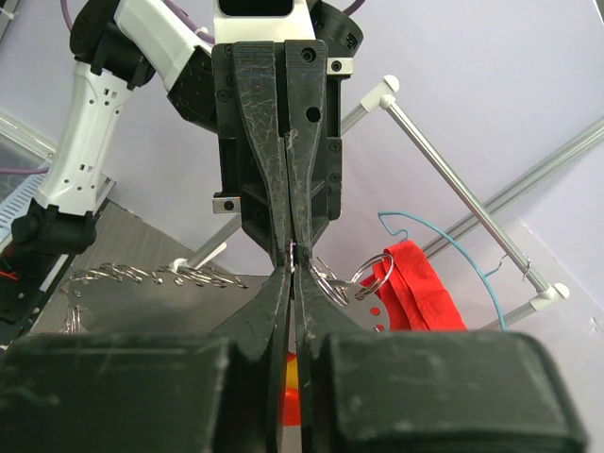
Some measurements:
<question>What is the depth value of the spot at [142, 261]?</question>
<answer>About 29.5 in.</answer>
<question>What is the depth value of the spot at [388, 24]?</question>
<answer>About 26.9 in.</answer>
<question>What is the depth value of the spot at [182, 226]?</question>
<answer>About 35.9 in.</answer>
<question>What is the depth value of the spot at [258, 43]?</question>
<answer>About 7.3 in.</answer>
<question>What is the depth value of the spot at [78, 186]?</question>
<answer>About 19.5 in.</answer>
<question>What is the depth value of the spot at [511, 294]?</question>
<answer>About 29.6 in.</answer>
